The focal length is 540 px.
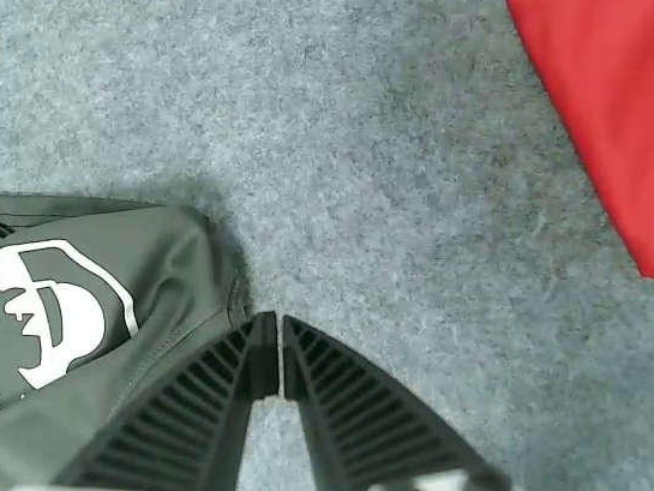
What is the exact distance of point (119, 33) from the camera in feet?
0.96

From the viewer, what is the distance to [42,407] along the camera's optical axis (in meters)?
0.26

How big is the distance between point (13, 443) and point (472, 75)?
0.29m

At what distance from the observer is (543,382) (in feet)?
0.88

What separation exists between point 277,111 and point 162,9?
3.39 inches

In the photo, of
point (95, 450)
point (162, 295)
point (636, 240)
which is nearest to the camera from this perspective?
point (95, 450)

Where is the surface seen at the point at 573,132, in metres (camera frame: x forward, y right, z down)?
(0.259, 0.116, -0.053)

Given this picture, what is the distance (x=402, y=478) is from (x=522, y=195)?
213mm

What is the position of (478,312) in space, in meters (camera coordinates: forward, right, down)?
(0.272, 0.075, 0.033)

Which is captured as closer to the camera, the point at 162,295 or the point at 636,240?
the point at 636,240

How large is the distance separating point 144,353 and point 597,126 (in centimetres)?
23.7

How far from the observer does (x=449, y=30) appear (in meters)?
0.27

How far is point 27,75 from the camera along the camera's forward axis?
30.2cm

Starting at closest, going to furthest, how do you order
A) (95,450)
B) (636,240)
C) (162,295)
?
(95,450) < (636,240) < (162,295)

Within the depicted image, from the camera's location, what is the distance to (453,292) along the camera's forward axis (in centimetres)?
27.3

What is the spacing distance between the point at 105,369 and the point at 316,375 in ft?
0.61

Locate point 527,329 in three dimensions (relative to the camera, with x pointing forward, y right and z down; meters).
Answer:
(0.269, 0.097, 0.041)

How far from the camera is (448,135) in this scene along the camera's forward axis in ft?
0.89

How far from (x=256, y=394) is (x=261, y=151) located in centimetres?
18.6

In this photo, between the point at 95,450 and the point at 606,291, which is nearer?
the point at 95,450

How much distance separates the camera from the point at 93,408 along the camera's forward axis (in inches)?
10.21

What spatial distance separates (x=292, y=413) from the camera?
0.28 meters
